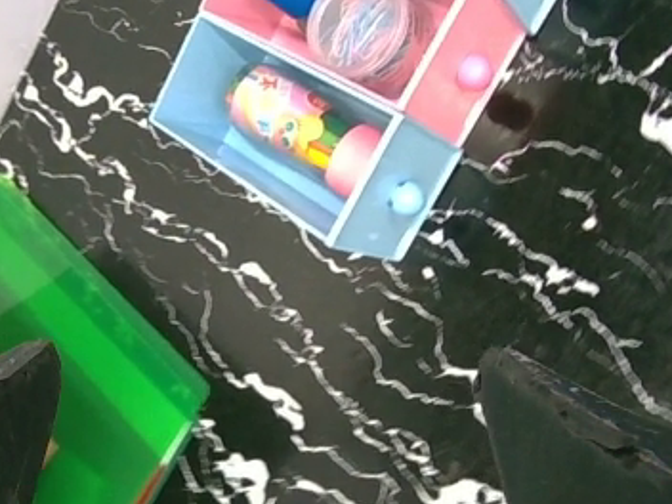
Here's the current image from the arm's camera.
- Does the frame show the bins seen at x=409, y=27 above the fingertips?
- Yes.
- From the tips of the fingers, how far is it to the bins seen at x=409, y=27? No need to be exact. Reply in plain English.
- My estimate: 12 inches.
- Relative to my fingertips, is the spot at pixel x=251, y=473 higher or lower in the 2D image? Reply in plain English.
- The spot at pixel x=251, y=473 is lower in the 2D image.
